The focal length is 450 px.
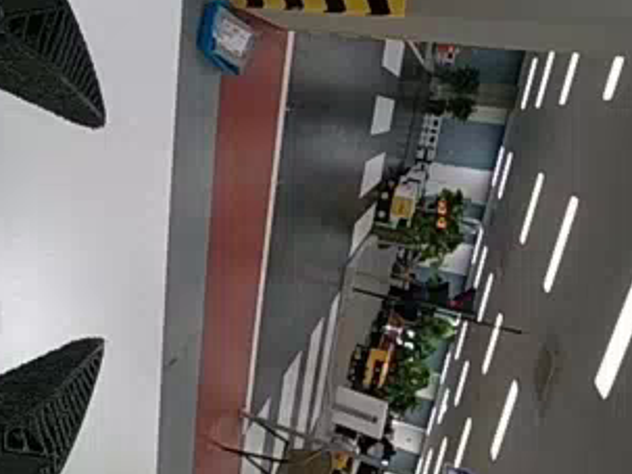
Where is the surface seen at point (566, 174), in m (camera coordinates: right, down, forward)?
(3.434, -0.866, 6.480)

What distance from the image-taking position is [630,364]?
11.696 feet

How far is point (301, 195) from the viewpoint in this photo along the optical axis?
3862 millimetres

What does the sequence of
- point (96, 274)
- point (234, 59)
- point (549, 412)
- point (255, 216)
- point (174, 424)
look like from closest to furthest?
point (96, 274) → point (234, 59) → point (174, 424) → point (255, 216) → point (549, 412)

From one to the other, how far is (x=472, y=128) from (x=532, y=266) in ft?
22.085

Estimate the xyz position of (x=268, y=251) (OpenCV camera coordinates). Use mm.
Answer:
(-361, 108, 3330)

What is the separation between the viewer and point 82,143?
35.5cm

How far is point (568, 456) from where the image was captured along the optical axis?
4.301 meters

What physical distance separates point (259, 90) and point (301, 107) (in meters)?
0.816

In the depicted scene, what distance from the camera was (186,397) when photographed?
2506 mm

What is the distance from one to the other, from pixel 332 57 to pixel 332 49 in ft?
0.256

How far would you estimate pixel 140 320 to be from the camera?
49.4cm

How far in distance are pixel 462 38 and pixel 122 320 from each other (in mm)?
2277

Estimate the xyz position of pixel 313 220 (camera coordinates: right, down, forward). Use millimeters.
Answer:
(-31, -165, 4487)

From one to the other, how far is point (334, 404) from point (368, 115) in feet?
14.910

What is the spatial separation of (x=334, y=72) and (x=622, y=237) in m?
2.968

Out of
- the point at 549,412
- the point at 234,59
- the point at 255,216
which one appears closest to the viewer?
the point at 234,59

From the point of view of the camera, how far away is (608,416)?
12.306ft

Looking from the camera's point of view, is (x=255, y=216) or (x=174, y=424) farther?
(x=255, y=216)

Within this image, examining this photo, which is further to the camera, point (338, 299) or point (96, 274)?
point (338, 299)

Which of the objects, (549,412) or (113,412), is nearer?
(113,412)

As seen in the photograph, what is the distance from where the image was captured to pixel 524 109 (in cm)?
1098.9

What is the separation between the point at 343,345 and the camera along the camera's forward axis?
773.3cm
